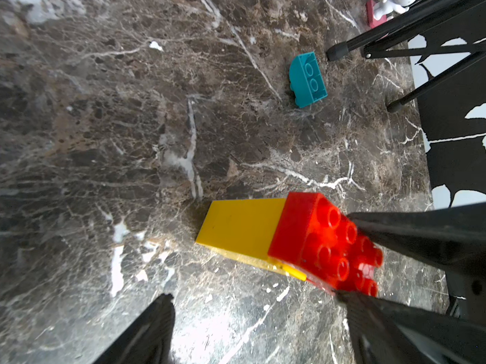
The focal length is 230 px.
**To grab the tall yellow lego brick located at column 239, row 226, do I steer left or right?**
Hmm, left.

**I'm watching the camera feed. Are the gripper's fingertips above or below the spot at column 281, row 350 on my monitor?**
The gripper's fingertips appear above the spot at column 281, row 350 in the image.

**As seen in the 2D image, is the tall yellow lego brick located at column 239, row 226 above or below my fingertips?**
In the 2D image, the tall yellow lego brick located at column 239, row 226 is above the fingertips.

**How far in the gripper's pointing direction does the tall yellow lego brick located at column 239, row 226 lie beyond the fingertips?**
Roughly 4.6cm ahead of the tips.

